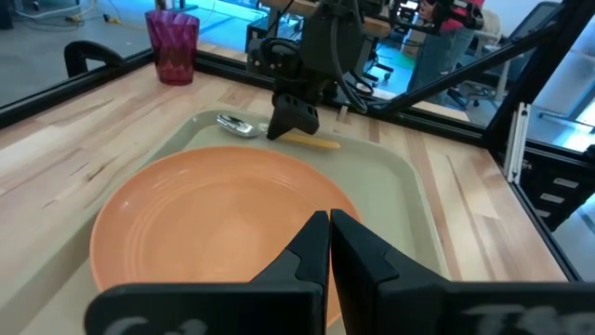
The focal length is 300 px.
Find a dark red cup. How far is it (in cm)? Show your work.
Position in the image: (172, 26)
Opposite edges: (152, 47), (195, 47)
Size in the image = 195 − 152 = 43 px
Physical size ≈ 7.2 cm
Depth = focal length × physical size / size in the image = 300 × 7.2 / 43 = 50.2 cm
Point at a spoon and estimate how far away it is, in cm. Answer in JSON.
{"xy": [240, 128], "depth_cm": 46.1}
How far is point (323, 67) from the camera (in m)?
0.32
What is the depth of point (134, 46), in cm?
281.0
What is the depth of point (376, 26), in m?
1.63
